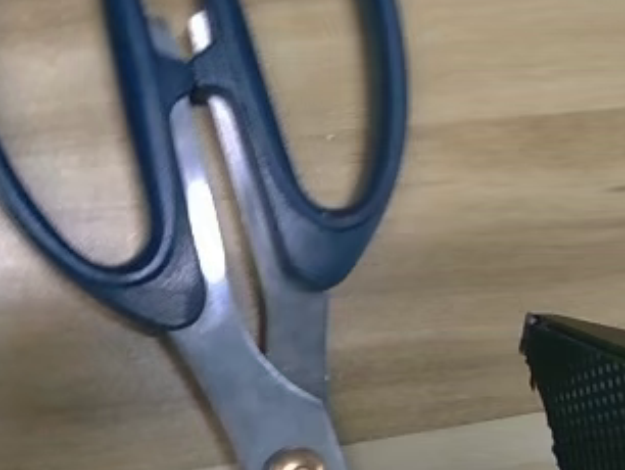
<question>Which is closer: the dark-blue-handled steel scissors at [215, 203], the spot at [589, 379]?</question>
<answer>spot at [589, 379]</answer>
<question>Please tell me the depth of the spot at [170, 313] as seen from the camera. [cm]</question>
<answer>13.3</answer>
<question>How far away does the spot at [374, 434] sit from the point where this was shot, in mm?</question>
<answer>145</answer>
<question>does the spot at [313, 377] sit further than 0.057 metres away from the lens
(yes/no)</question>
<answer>Yes.</answer>
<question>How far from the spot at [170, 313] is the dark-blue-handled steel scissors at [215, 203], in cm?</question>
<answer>2.2</answer>
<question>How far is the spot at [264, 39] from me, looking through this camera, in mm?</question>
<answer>152</answer>
